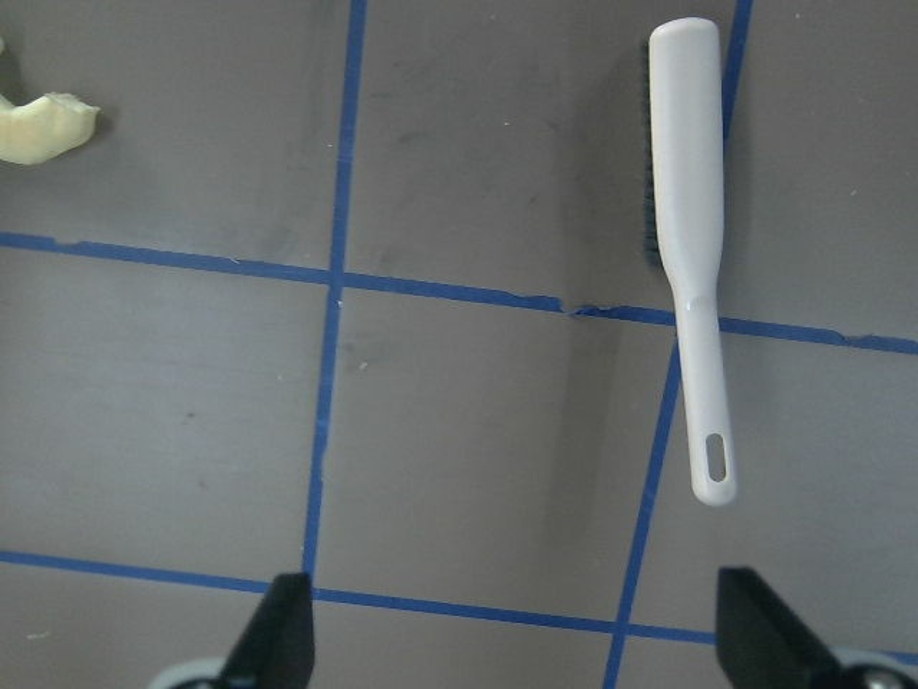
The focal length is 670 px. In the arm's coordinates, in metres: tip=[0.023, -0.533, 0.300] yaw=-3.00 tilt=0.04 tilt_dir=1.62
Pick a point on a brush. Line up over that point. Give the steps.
Brush: at (683, 49)
Spot straight below the gripper: (484, 366)
Gap right in the picture ≈ 0.112 m
Gap up in the picture ≈ 0.186 m
Picture right, in the arm's axes = (cos(yaw), sin(yaw)) = (cos(-3.00), sin(-3.00)) = (-0.990, -0.141)
Picture up, in the arm's axes = (-sin(yaw), cos(yaw)) = (0.141, -0.990)
Move = gap right × picture right + gap up × picture up = 0.112 × (-0.990, -0.141) + 0.186 × (0.141, -0.990) = (-0.085, -0.200) m
Target = tip + move = (0.023, -0.533) + (-0.085, -0.200) = (-0.062, -0.733) m
Length of the move = √((-0.085)² + (-0.200)²) = 0.217 m
Lined up already (within 0.02 m)? 0.217 ≥ 0.02, so no
